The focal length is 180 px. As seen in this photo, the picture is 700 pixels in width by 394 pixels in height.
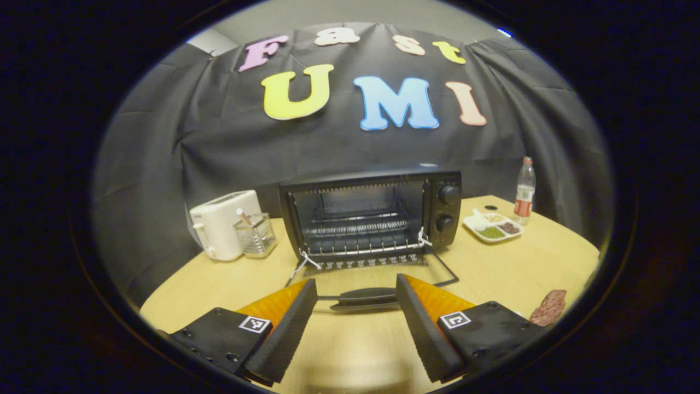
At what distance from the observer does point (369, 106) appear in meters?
0.64

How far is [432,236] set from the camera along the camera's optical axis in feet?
1.07

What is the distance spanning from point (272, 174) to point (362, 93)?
1.797ft

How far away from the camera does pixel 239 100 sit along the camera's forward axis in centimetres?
58.0

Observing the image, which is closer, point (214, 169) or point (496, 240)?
point (496, 240)

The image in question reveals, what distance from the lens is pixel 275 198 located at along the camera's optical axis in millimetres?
698

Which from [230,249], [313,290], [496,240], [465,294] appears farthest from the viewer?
[230,249]

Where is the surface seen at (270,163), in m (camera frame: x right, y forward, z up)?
(-0.330, 0.656, 0.171)

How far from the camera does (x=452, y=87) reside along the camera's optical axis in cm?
61.8

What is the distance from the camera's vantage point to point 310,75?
59.4 cm

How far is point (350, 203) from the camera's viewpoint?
0.56 meters

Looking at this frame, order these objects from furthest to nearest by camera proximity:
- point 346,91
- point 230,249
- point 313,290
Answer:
1. point 346,91
2. point 230,249
3. point 313,290

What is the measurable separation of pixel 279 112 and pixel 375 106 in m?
0.41

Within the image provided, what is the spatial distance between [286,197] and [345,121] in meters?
0.50

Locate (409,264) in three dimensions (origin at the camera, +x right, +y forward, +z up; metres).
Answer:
(0.121, 0.323, -0.149)

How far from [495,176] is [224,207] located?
112.7cm

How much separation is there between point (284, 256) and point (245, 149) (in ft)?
1.78

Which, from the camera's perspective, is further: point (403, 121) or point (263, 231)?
point (403, 121)

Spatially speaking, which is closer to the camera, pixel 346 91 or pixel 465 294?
pixel 465 294

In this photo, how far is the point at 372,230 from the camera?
43.5 cm

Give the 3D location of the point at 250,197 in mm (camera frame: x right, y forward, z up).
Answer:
(-317, 493, 11)

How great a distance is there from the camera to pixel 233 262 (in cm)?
37.5

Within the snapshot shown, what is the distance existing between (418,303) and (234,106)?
3.169ft
